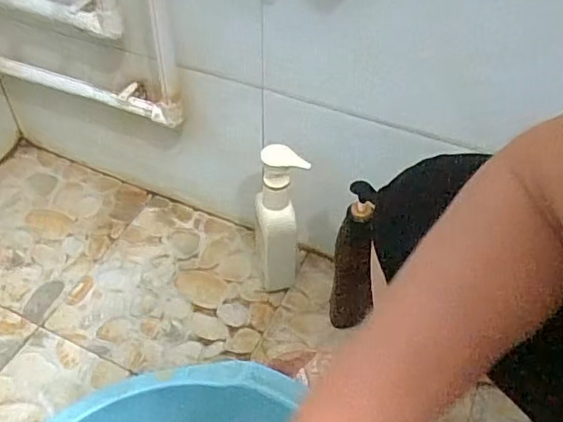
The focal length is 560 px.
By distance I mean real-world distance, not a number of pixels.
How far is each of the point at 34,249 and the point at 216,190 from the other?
299 mm

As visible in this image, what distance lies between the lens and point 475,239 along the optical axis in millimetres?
308

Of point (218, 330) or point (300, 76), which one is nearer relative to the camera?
point (300, 76)

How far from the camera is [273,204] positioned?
0.73 metres

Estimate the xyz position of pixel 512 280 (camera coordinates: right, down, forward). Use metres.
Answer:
(0.123, 0.037, 0.302)

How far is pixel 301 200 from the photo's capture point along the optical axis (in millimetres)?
811

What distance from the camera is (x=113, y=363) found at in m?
0.78

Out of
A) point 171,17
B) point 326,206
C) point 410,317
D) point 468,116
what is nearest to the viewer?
point 410,317

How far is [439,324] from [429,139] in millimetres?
411

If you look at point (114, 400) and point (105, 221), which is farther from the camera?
point (105, 221)

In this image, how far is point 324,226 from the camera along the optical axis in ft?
2.72

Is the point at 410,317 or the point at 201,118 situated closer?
the point at 410,317

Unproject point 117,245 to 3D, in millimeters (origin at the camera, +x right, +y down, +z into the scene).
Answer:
(-261, 54, 898)

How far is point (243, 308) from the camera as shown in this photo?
0.83 m

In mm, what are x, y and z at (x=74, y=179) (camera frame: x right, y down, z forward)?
(-363, -56, 988)

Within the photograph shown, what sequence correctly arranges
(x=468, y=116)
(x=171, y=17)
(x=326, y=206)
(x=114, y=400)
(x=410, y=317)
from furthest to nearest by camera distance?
1. (x=326, y=206)
2. (x=171, y=17)
3. (x=468, y=116)
4. (x=114, y=400)
5. (x=410, y=317)

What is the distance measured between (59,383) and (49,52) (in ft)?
1.57

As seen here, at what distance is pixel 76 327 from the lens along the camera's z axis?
80.6cm

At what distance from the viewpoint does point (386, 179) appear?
73.4cm

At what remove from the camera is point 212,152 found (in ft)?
2.76

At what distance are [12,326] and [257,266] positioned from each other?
36.2 centimetres

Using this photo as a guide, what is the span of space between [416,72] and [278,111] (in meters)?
0.19

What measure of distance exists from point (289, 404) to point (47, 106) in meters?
0.66
